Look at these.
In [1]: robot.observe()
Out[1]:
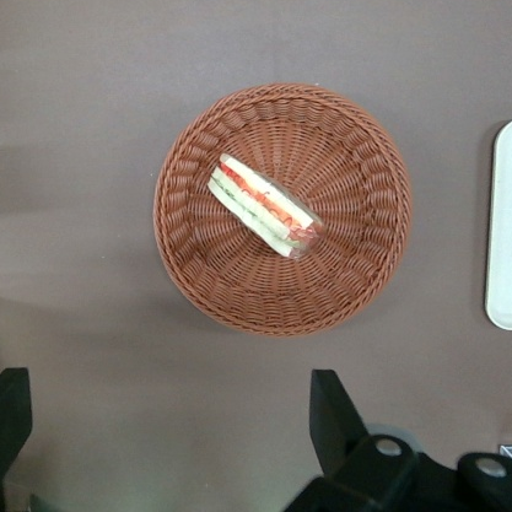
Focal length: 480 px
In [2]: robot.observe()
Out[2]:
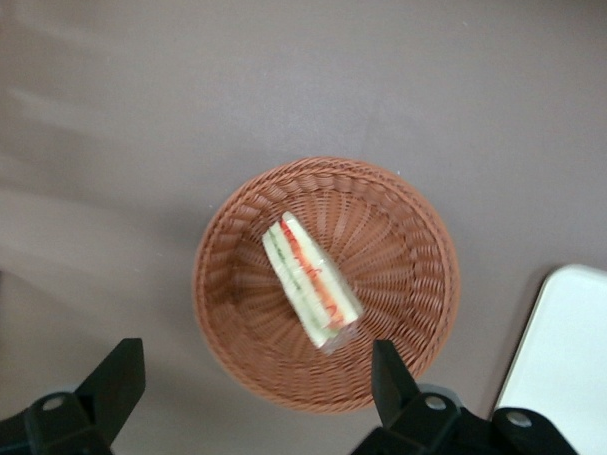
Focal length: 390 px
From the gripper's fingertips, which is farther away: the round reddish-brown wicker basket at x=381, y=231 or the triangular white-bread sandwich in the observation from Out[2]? the round reddish-brown wicker basket
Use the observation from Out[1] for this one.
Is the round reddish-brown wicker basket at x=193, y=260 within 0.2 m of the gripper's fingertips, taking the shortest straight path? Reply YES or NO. NO
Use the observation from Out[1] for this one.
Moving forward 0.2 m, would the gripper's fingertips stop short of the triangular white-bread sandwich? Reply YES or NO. YES
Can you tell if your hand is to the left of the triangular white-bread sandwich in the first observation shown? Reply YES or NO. YES
